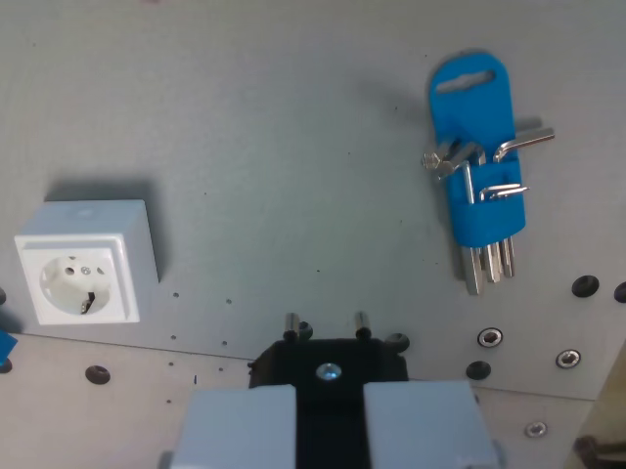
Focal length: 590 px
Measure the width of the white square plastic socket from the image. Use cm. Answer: Maybe 7.5 cm.
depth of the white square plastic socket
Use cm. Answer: It's 32.9 cm away.
